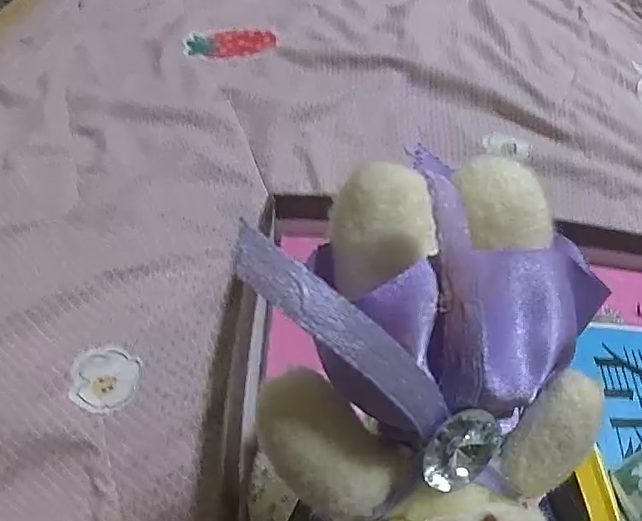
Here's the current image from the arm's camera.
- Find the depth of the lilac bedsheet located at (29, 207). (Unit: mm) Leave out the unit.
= 280
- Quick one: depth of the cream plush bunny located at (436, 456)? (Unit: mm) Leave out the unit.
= 78
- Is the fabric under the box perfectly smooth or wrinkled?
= The fabric is wrinkled, with several creases running across it.
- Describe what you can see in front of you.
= A cream plush toy in satin clothing, with a ribbon and a large clear gem, lies over a shallow box or frame. The box has pink and blue areas inside, and it sits on a pale pinkish-mauve fabric decorated with a strawberry and white flowers.
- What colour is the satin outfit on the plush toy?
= The satin outfit is purple.
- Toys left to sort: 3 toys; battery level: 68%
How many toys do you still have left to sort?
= I have 3 toys left to sort.
